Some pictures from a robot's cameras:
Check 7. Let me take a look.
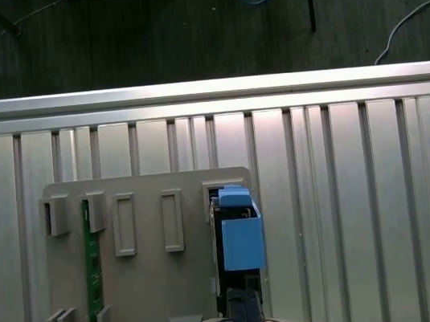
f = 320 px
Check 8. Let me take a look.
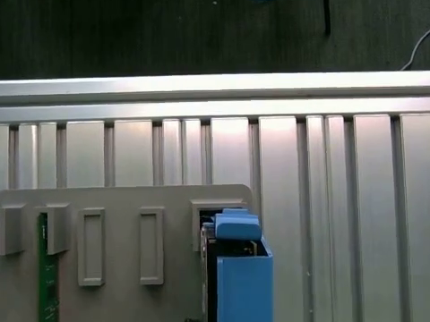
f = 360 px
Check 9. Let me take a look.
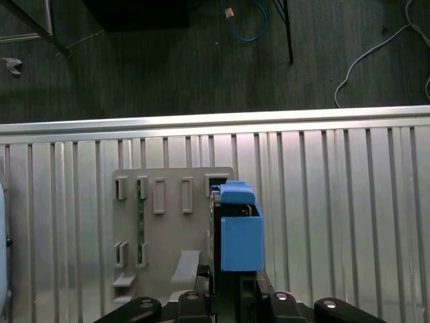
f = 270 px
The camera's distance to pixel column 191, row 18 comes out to 51.4 inches.
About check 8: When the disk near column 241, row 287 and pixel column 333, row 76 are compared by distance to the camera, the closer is the disk near column 241, row 287.
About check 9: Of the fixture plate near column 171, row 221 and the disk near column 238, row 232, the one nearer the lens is the disk.
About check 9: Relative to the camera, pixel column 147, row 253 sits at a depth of 17.4 inches.
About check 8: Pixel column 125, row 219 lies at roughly 10.8 inches from the camera.
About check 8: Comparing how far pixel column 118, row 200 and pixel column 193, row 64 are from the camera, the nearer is pixel column 118, row 200.
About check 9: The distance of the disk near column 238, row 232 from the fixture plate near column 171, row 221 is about 13.6 inches.
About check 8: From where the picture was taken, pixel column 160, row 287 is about 10.6 inches away.
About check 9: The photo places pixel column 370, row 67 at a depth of 52.1 inches.
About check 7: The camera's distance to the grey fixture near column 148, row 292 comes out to 12.1 inches.
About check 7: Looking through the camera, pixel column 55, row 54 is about 45.9 inches away.
